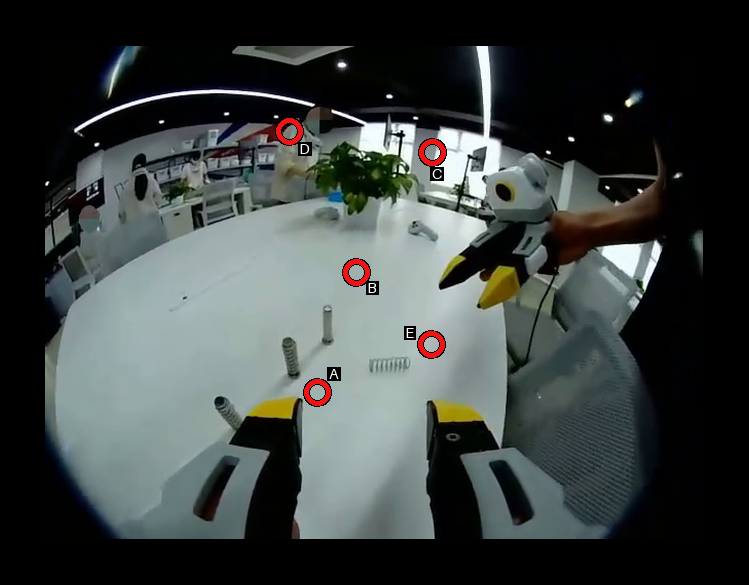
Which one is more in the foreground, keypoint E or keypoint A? Keypoint A.
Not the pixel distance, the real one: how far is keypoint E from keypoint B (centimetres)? ~24.9 cm.
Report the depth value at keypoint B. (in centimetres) ~49.0 cm.
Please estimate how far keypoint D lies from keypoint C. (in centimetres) ~446.1 cm.
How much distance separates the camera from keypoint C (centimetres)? ~422.2 cm.
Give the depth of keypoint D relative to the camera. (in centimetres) ~112.8 cm.
